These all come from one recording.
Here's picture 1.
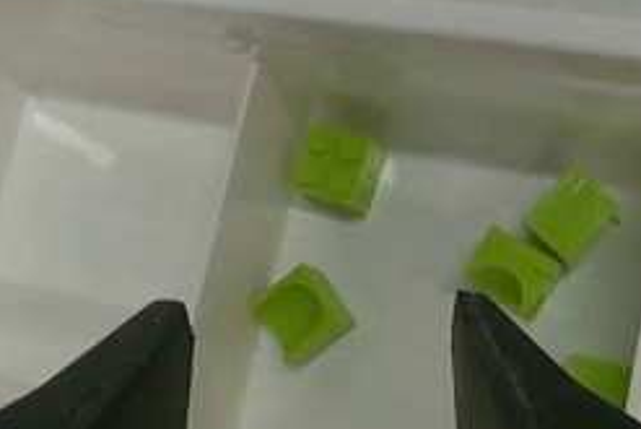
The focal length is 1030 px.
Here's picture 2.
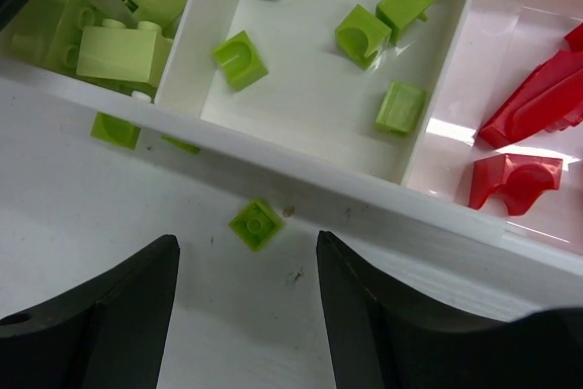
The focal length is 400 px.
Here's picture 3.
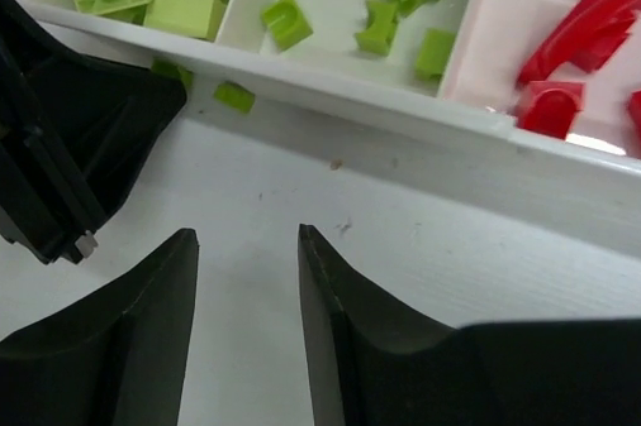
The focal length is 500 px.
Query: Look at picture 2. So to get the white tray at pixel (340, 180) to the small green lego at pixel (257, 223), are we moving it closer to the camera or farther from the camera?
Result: farther
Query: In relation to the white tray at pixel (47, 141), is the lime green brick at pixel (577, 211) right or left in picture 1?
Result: right
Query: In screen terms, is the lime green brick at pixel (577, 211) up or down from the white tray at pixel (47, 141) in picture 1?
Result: down
